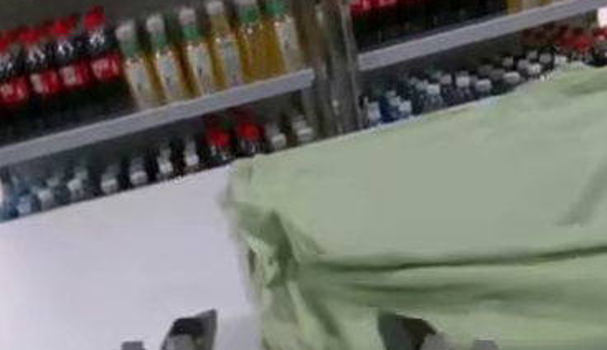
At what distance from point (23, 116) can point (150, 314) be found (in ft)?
3.676

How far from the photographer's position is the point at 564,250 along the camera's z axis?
301mm

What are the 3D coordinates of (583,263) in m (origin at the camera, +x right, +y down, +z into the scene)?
(0.143, 0.046, 0.288)

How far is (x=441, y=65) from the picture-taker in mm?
1669

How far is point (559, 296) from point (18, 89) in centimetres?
125.6

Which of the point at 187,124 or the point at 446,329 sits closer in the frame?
the point at 446,329

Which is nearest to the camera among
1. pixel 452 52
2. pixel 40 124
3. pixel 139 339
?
pixel 139 339

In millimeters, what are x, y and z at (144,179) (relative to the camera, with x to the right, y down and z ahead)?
(-400, 10, 1341)

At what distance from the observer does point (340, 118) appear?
1.318 metres

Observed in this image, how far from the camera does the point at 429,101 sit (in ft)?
4.703

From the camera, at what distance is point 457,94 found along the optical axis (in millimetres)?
1459

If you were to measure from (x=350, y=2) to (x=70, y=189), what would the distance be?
2.692 ft

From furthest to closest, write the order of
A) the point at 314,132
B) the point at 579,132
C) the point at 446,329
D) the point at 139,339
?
the point at 314,132 > the point at 579,132 > the point at 139,339 > the point at 446,329

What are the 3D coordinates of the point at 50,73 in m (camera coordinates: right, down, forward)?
(-0.586, -0.234, 1.224)

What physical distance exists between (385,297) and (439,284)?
1.14 inches

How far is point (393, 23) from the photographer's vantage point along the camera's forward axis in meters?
1.392

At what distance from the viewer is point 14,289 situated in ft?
1.226

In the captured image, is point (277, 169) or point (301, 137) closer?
point (277, 169)

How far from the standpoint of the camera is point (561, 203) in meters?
0.347

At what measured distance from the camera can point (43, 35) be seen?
4.062 feet

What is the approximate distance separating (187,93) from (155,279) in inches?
39.80

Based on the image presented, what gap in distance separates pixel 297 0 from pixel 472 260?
1099mm

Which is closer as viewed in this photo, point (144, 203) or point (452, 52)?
point (144, 203)
